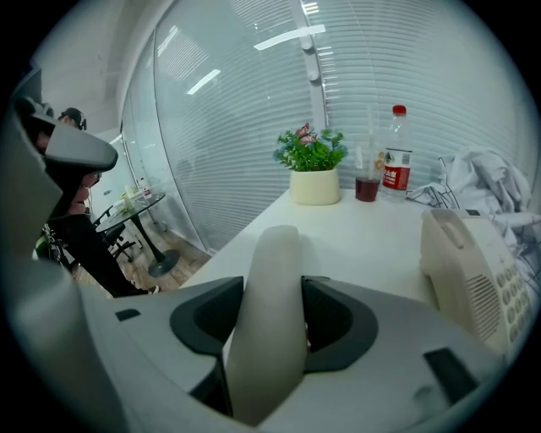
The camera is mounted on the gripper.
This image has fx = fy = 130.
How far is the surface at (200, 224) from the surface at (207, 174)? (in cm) Somewhere around 55 cm.
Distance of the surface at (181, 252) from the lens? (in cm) The depth is 138 cm.
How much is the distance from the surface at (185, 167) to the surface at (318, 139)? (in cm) That's roughly 86 cm.
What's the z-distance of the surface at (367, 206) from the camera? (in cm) About 25 cm.
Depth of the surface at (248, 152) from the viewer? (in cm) Maybe 48 cm.
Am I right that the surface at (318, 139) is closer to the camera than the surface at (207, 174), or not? yes
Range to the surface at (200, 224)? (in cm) It's about 103 cm away.
